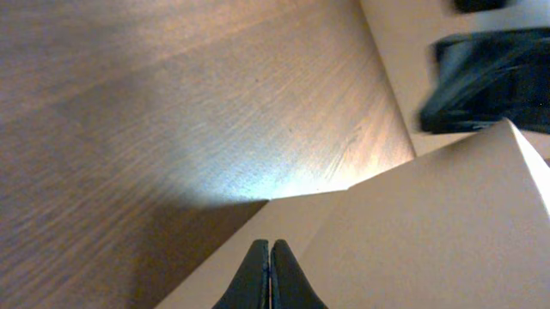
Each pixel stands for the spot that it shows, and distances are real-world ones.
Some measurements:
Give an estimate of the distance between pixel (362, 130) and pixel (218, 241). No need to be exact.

roughly 17 inches

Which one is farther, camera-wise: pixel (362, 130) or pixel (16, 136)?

pixel (362, 130)

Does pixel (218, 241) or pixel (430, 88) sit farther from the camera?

pixel (430, 88)

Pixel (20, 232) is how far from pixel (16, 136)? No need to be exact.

roughly 2 inches

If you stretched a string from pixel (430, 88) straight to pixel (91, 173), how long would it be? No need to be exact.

roughly 35 inches

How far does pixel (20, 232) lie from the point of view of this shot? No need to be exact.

roughly 6 inches

